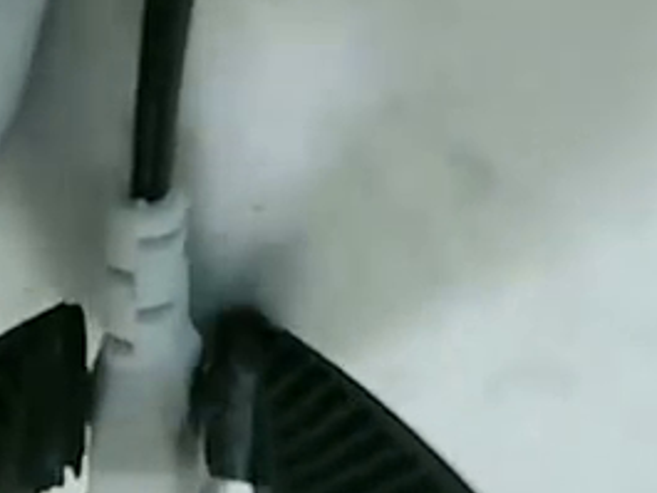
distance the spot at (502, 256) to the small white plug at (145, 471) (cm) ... 4.4
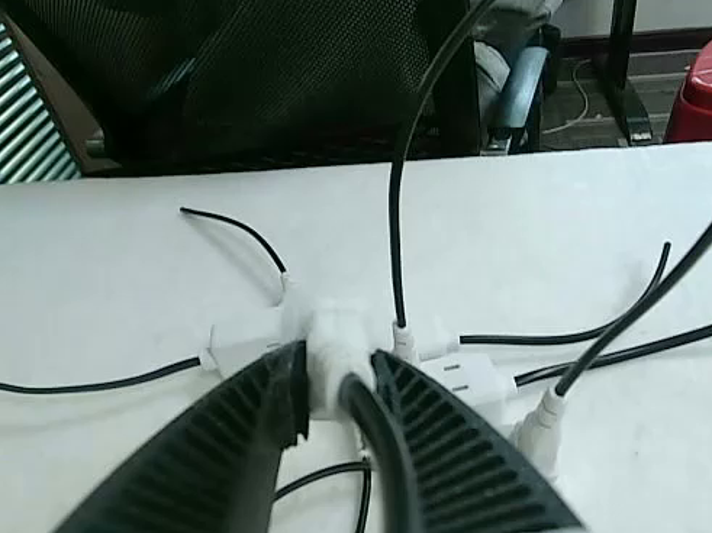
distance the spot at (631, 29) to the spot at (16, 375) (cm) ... 147.0
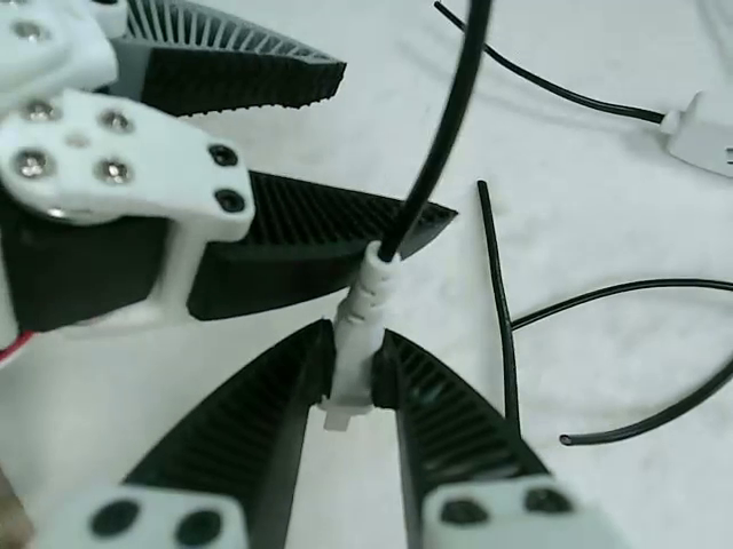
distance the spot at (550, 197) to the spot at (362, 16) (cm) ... 17.3
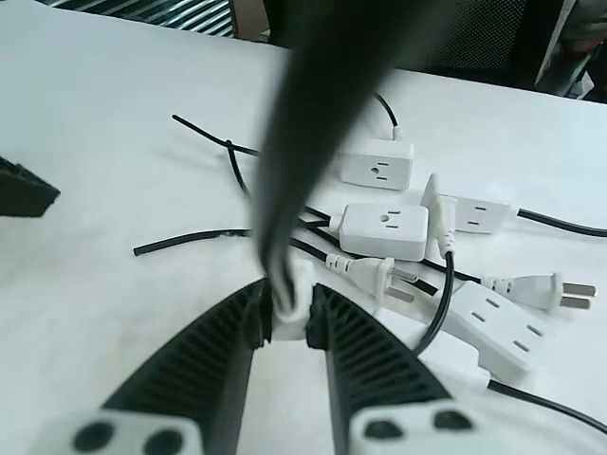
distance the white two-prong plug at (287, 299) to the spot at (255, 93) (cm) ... 33.3
